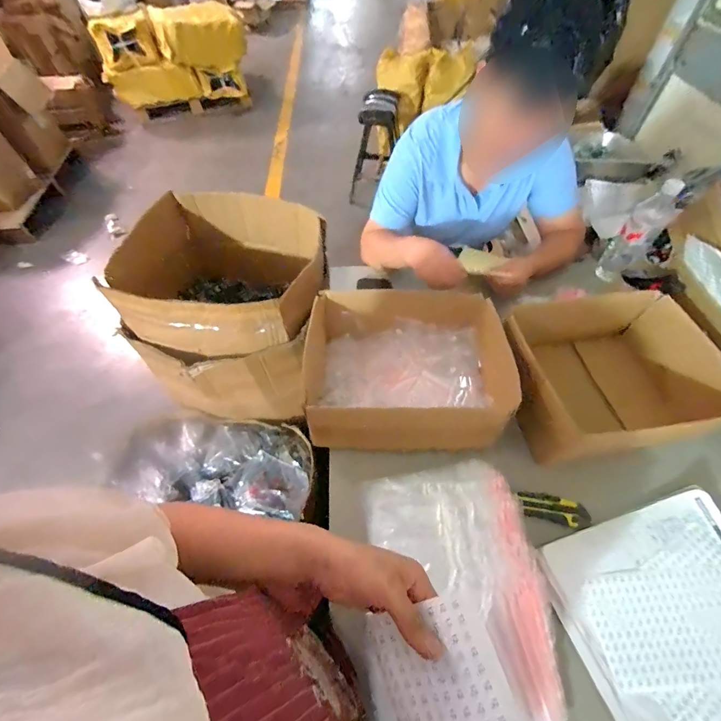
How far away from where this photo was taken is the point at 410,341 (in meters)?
0.702

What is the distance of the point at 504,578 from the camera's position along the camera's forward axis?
0.488 meters

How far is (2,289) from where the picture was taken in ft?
6.062

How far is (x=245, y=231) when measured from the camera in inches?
40.68

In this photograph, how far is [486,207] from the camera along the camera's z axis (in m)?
0.908

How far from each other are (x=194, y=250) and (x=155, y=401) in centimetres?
96.4

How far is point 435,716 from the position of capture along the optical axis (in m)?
0.288

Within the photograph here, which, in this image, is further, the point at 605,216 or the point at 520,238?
the point at 520,238

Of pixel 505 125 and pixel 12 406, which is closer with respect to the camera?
pixel 505 125

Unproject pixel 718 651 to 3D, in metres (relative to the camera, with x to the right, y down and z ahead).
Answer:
(0.463, 0.378, 0.449)

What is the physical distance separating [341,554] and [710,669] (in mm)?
515

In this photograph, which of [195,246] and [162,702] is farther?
[195,246]

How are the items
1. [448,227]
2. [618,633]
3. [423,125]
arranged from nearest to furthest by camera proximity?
[618,633], [423,125], [448,227]

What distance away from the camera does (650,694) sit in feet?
1.376

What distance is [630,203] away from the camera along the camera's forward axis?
1.040m

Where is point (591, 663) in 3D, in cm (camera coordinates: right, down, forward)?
(30.0, 39.5, 44.9)

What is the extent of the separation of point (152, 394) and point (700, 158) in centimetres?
226.9

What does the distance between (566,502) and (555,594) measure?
5.23 inches

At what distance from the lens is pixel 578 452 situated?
564mm

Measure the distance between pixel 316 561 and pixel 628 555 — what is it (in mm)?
477

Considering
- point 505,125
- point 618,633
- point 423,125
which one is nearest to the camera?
point 618,633

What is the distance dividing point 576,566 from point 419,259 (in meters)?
0.589

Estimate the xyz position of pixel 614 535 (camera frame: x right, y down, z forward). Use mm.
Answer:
(383, 265, 529)
